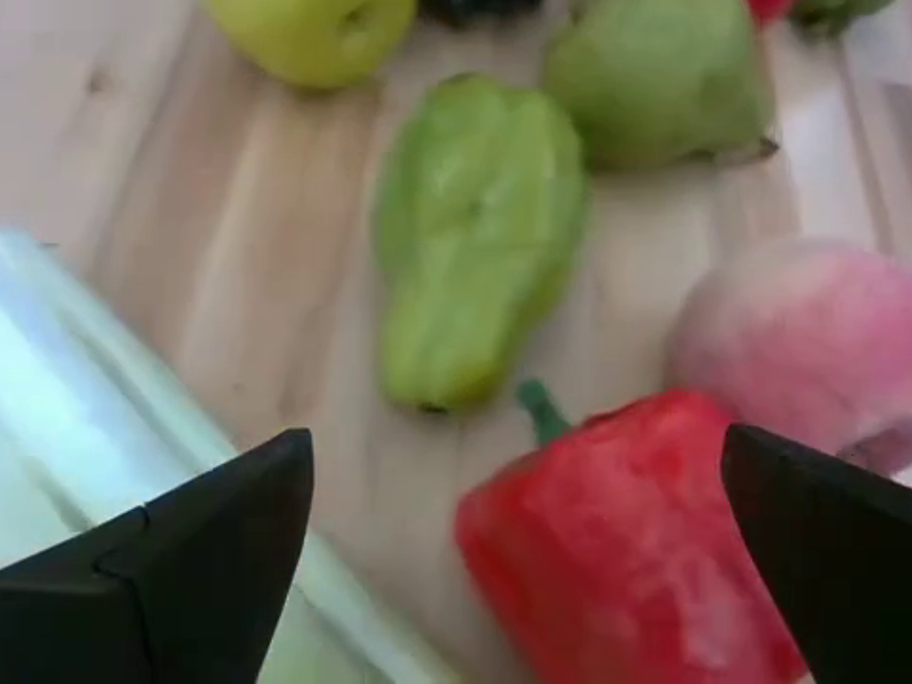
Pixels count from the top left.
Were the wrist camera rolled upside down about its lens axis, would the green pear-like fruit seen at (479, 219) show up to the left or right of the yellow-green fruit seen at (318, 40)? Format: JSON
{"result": "left"}
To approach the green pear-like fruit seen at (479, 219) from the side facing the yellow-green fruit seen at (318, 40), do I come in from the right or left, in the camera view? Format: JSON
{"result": "left"}
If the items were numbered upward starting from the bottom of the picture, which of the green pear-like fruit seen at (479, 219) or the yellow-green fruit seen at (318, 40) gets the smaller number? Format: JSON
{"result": "the green pear-like fruit"}
